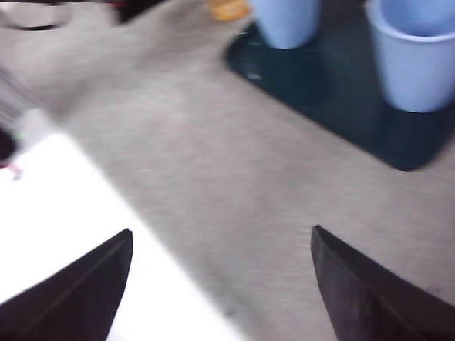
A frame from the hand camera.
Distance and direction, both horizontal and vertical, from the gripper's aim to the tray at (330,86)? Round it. right 11 centimeters, then up 1 centimeter
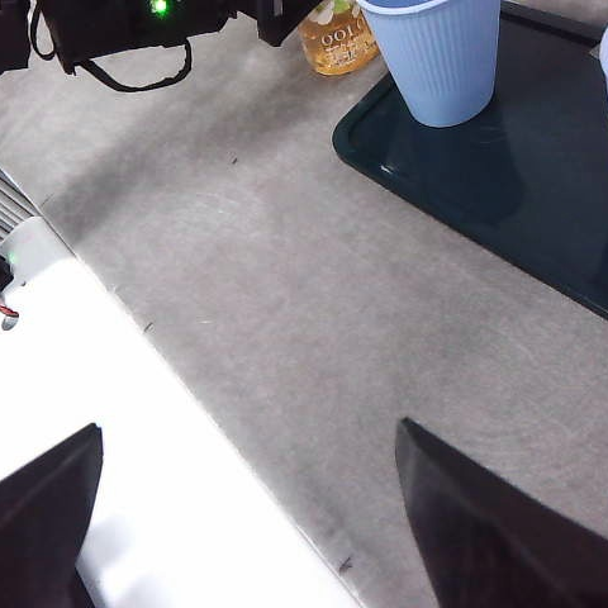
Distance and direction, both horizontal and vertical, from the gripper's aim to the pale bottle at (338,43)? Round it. right 7 centimeters, then up 10 centimeters
